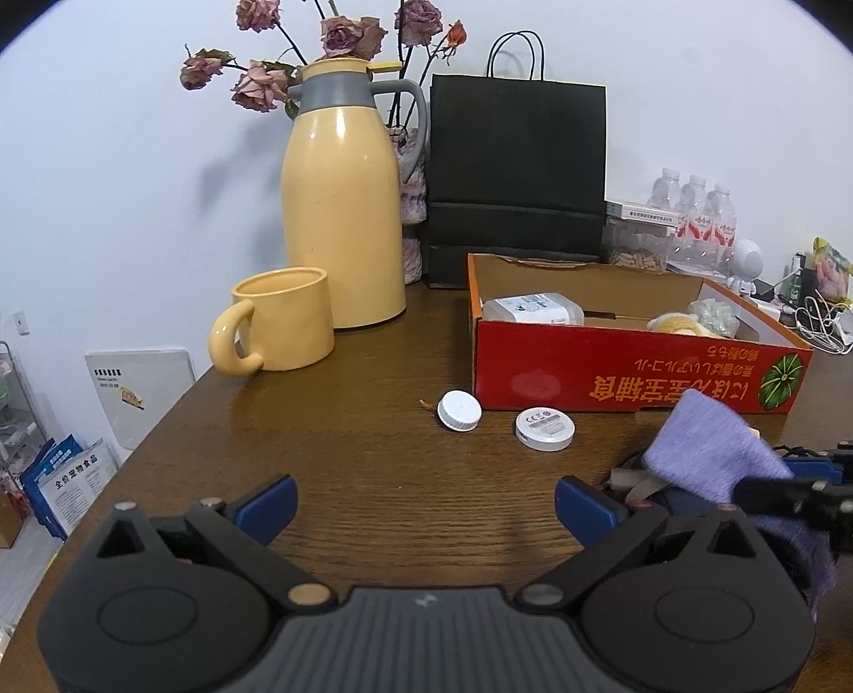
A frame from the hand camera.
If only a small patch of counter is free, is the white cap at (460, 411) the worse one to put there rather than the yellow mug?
no
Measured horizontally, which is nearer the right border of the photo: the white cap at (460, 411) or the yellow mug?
the white cap
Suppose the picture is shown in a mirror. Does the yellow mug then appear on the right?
yes
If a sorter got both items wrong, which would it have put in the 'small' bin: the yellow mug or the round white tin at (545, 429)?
the yellow mug
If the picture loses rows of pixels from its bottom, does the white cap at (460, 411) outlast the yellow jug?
no
